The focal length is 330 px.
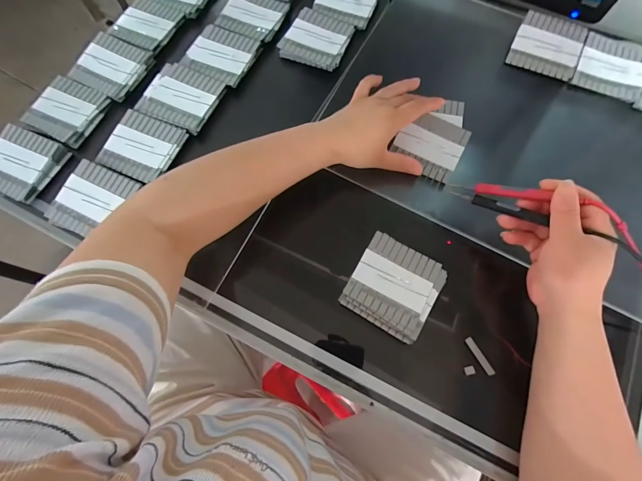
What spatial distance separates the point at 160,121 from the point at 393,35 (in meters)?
0.356

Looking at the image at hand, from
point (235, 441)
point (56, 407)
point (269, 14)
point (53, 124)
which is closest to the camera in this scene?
point (56, 407)

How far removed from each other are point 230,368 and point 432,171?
1.361 ft

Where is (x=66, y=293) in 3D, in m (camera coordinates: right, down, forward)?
(-0.144, 0.030, 0.185)

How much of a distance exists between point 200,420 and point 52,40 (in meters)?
1.424

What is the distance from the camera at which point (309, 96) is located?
18.68 inches

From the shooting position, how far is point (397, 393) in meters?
0.316

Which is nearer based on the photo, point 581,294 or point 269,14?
point 581,294

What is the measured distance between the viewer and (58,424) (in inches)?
5.60

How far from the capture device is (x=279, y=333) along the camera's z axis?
1.100 ft

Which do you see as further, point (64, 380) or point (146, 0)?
point (146, 0)

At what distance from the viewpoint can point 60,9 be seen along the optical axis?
110.7 centimetres

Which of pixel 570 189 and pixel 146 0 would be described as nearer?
pixel 570 189

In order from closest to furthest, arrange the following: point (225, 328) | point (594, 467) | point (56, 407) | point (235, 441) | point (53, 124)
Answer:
point (56, 407)
point (235, 441)
point (594, 467)
point (225, 328)
point (53, 124)

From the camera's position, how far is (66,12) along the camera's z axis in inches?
44.10

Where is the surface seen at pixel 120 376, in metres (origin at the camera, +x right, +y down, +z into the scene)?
(-0.109, 0.073, 0.178)

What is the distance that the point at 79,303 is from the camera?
0.187 meters

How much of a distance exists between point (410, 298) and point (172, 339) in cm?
35.8

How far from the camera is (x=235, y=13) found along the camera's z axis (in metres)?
0.443

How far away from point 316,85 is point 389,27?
0.142 metres

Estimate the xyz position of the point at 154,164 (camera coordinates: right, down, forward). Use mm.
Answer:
(-189, -87, 373)

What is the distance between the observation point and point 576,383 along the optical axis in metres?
0.261

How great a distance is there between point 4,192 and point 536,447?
0.580 meters
